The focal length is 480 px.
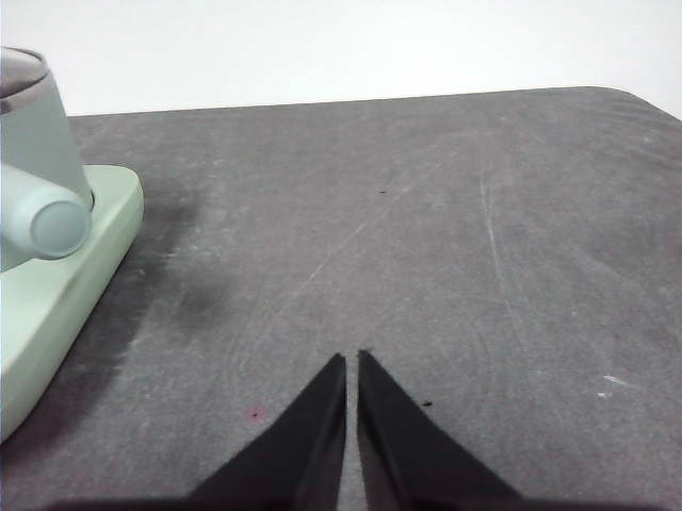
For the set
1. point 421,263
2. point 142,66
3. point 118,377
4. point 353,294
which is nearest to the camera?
point 118,377

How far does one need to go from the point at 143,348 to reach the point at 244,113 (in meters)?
0.453

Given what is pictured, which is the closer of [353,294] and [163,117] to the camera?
[353,294]

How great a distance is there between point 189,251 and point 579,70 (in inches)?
23.91

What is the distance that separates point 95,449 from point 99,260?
4.46 inches

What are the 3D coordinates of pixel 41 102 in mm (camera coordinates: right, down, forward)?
(-173, -85, 270)

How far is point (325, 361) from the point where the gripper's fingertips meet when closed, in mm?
159

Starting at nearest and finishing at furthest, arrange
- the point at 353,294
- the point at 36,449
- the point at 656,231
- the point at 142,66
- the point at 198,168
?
the point at 36,449
the point at 353,294
the point at 656,231
the point at 198,168
the point at 142,66

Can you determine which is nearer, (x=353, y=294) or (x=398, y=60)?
(x=353, y=294)

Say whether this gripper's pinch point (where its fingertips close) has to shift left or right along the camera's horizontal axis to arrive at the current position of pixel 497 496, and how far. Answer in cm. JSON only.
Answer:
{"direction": "right", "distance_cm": 1.9}

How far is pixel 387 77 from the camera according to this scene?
680mm

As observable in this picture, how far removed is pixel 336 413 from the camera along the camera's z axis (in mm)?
96

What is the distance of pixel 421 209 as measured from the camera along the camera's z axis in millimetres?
425

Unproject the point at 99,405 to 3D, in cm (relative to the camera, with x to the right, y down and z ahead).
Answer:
(-13.3, 8.1, 25.7)

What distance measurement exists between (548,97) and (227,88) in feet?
1.483

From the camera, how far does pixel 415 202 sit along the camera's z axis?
0.435m

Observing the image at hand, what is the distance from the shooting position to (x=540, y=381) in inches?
10.29

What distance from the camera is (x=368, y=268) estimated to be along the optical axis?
0.352 meters

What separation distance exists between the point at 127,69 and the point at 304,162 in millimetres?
325

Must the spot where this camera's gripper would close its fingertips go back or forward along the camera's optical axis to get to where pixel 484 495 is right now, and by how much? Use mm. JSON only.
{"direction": "back", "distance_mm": 57}

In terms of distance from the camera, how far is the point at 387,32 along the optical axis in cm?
64.9

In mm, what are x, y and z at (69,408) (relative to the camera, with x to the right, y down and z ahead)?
(-148, 82, 256)

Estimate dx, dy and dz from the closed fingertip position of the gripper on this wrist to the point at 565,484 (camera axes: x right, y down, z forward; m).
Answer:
(0.094, 0.073, 0.090)

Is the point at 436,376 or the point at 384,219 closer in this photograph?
the point at 436,376

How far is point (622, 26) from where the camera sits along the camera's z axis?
2.157ft

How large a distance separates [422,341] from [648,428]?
0.394 ft

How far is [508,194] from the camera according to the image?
1.449 feet
